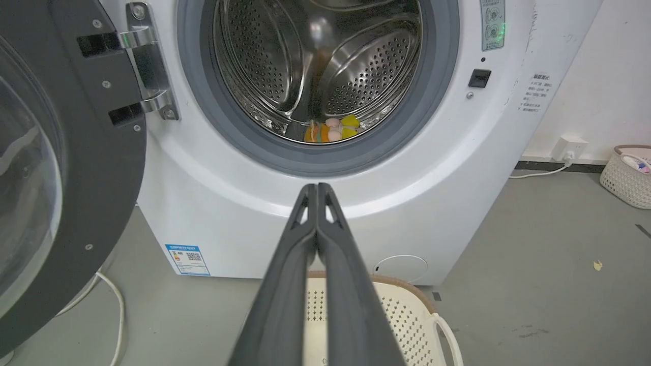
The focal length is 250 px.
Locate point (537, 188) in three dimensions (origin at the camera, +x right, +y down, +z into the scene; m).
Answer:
(0.822, 0.047, 0.909)

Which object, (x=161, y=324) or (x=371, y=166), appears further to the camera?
(x=161, y=324)

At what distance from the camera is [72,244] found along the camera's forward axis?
272 mm

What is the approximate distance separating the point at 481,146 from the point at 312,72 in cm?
44.3

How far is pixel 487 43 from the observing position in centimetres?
28.6

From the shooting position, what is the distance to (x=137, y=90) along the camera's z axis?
286mm

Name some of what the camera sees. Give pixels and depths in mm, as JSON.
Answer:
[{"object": "basket", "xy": [407, 305], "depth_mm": 443}, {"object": "plush laundry", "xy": [332, 131], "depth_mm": 569}]

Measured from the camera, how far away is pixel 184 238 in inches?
19.05

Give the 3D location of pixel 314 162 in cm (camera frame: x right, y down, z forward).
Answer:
(-1.2, -2.3, 40.4)

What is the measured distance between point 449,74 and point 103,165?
42.9cm

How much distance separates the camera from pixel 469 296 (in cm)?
58.0

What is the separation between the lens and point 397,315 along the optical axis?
46.6 cm

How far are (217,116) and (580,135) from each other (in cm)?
130.2

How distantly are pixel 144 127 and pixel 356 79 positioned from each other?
1.642 feet

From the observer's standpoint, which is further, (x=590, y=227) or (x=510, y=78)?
(x=590, y=227)

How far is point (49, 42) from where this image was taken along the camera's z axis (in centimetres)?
20.6

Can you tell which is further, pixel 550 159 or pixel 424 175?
pixel 550 159

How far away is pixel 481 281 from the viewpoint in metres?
0.611
